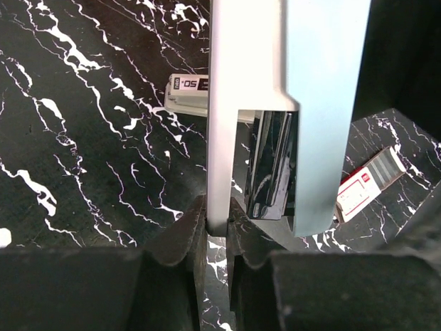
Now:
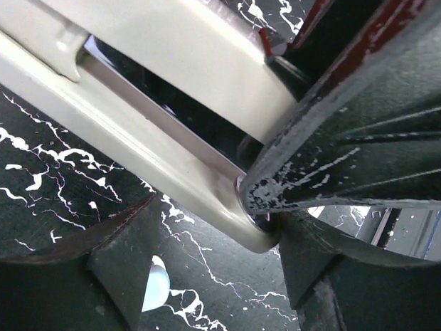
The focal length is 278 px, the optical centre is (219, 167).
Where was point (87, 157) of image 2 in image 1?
[172, 116]
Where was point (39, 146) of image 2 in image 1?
[141, 99]
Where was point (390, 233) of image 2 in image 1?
hidden
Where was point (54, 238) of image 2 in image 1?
[133, 169]
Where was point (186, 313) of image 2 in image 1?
[217, 266]
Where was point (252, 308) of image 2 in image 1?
hidden
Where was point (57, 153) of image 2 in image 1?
[152, 107]
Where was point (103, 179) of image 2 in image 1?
[180, 136]
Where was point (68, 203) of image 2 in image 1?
[150, 146]
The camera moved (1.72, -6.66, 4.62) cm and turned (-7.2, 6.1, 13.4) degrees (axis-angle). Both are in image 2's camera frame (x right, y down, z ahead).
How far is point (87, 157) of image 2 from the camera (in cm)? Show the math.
Match in image 1: (172, 116)
Lens distortion: small
Without the rotation = (172, 116) rotated by (7.2, -6.1, -13.4) degrees = (124, 94)
Shift in y = 94 - 157 = -63 px
Pixels from centre = 94 - 167 = -73 px
Depth = (focal length * move down - pixels from centre * move ahead) / shift = (278 * (-6.66) - (-73) * 4.62) / (-63) = (-1851.48 - (-337.26)) / (-63) = -1514.22 / (-63) = 24.0 cm
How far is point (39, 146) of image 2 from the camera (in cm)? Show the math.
Match in image 1: (141, 99)
Lens distortion: small
Without the rotation = (141, 99) rotated by (7.2, -6.1, -13.4) degrees = (85, 83)
Shift in y = 83 - 146 = -63 px
Pixels from centre = 83 - 167 = -84 px
Depth = (focal length * move down - pixels from centre * move ahead) / shift = (278 * (-6.66) - (-84) * 4.62) / (-63) = (-1851.48 - (-388.08)) / (-63) = -1463.4 / (-63) = 23.2 cm
